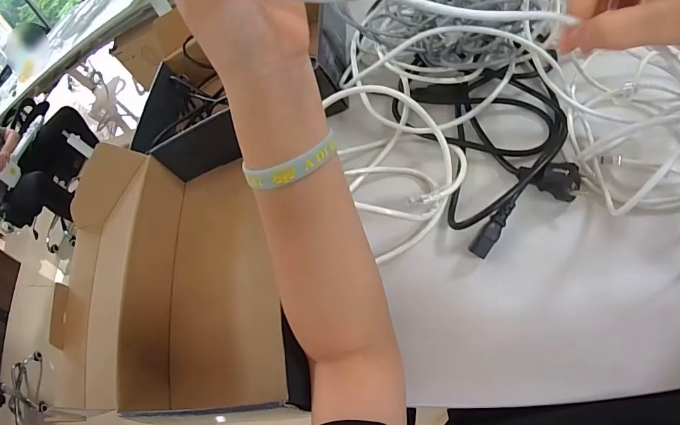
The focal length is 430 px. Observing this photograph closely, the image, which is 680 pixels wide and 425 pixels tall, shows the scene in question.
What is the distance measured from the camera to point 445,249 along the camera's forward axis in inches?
14.65

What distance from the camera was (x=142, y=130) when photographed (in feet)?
1.95

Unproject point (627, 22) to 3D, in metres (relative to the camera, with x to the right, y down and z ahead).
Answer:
(0.120, -0.085, 0.144)

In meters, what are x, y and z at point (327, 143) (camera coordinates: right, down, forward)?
(-0.007, -0.038, 0.243)

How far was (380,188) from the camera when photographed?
0.43m

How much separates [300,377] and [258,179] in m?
0.16

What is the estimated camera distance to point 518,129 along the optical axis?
388mm

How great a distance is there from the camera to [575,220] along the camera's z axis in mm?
326

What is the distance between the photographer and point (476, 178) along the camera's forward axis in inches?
15.30

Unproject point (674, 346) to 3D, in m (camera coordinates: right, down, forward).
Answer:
(0.230, 0.103, 0.230)

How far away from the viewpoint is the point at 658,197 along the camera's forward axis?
0.974 ft

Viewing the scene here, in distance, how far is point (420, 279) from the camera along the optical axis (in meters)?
0.37

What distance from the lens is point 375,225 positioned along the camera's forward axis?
1.359ft
